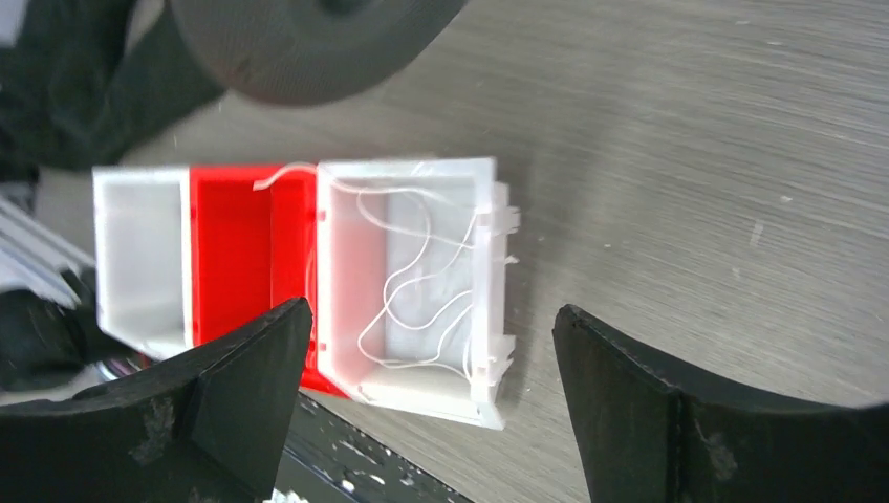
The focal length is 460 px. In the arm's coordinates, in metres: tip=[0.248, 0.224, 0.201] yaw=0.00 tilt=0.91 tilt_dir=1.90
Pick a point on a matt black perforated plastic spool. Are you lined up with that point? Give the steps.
Matt black perforated plastic spool: at (304, 52)
Going straight down, the gripper lands at: (536, 274)
Error right in the image ≈ -0.120 m
Error up in the image ≈ 0.139 m
Image right, in the arm's axes = (cos(yaw), sin(yaw)) = (cos(0.00), sin(0.00)) = (1.000, 0.000)
Image up, in the arm's axes = (-sin(yaw), cos(yaw)) = (0.000, 1.000)
Move = error right · image right + error up · image up = -0.120 · (1.000, 0.000) + 0.139 · (0.000, 1.000) = (-0.120, 0.139) m
Target = tip + move = (0.248, 0.224) + (-0.120, 0.139) = (0.128, 0.363) m
Length of the move = √((-0.120)² + 0.139²) = 0.184 m
Lined up (within 0.02 m)? 0.184 ≥ 0.02, so no
